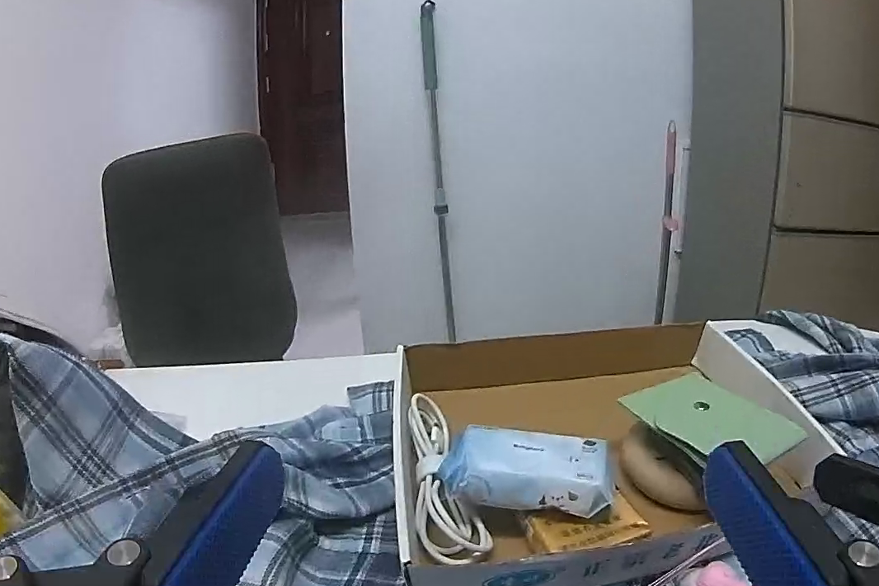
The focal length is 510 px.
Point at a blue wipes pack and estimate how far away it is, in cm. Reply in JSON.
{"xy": [528, 470], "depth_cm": 22.7}
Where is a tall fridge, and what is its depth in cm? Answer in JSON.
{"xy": [825, 70], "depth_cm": 79.6}
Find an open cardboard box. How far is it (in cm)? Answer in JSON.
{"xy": [520, 578], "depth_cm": 19.3}
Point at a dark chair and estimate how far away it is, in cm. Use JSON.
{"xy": [199, 252], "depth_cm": 86.4}
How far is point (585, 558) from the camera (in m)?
0.193
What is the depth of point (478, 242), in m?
1.403
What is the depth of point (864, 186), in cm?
89.4
